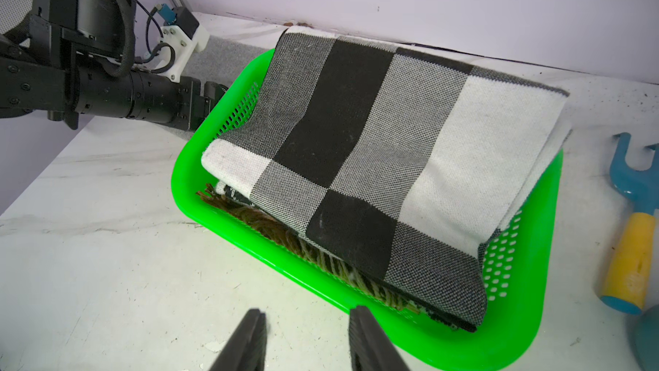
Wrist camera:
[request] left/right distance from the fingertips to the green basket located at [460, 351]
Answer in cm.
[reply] right 11.4 cm
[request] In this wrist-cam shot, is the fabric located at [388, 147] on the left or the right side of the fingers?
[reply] right
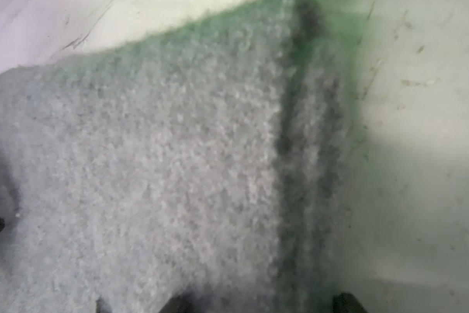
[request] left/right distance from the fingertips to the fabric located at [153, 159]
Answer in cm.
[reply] left 4.0 cm
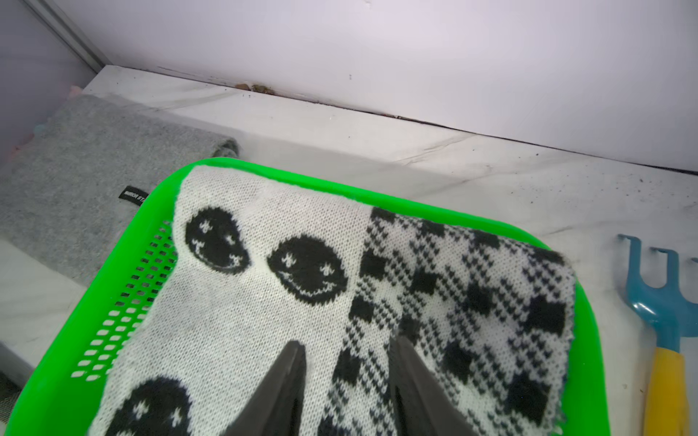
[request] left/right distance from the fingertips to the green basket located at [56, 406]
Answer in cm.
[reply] left 21.6 cm
